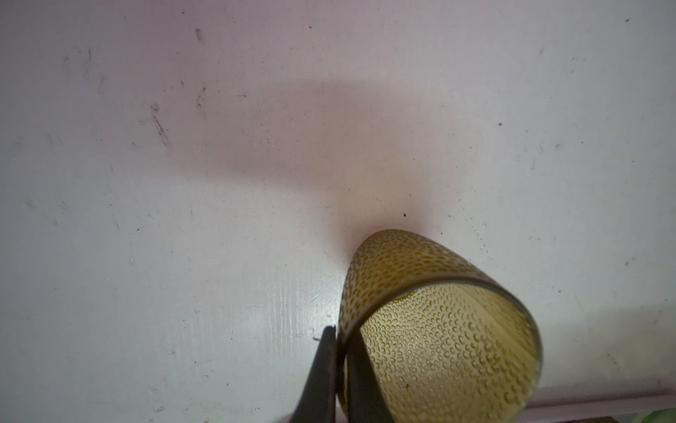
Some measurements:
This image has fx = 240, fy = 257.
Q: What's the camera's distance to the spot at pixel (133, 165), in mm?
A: 133mm
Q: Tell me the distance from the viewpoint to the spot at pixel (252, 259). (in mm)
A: 150mm
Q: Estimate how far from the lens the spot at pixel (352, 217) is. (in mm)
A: 149mm
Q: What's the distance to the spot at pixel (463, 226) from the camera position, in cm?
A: 15.5cm
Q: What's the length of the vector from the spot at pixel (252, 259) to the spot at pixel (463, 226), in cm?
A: 13.8cm
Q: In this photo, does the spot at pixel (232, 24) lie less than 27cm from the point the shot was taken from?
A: Yes
